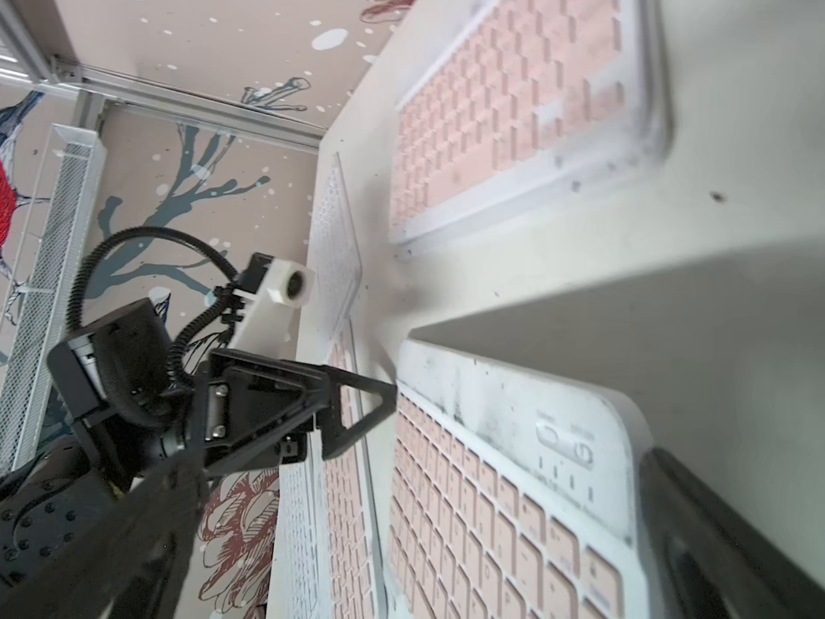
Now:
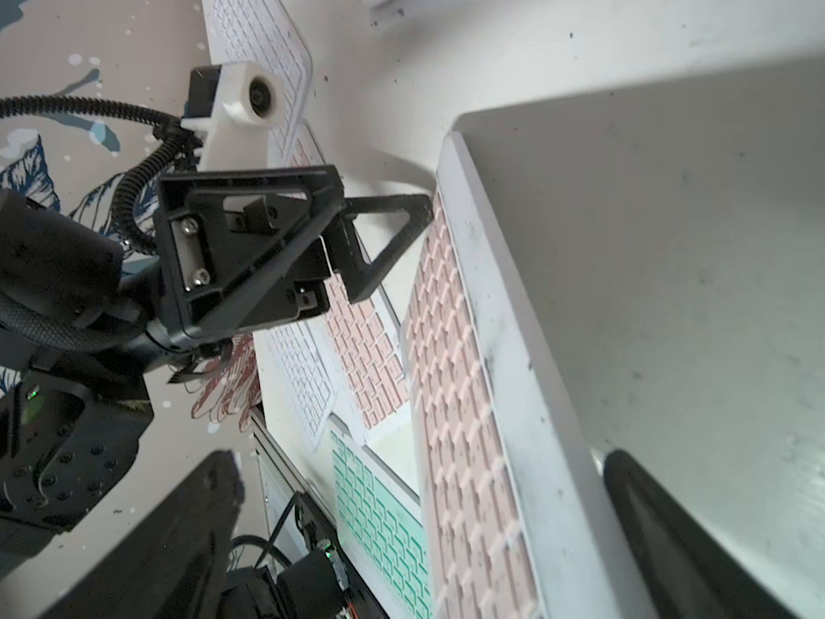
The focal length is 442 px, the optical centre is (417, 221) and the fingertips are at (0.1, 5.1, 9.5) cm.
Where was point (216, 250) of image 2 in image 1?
[233, 411]
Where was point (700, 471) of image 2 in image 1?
out of view
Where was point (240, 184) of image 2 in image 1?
[262, 369]
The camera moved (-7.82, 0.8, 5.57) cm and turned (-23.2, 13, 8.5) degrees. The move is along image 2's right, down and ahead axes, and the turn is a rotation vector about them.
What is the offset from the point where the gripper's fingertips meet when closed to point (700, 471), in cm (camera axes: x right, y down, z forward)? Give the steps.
Same point in image 1: out of view, so can't triangulate
Depth ≈ 17.1 cm
Right of the camera ≈ 11.0 cm
Down from the camera ≈ 9.0 cm
Offset = (right, down, depth) - fingertips = (11.0, 9.0, 17.1) - (0.1, 5.1, 9.5) = (10.9, 3.9, 7.6) cm
Would the fingertips close on that exact spot? no
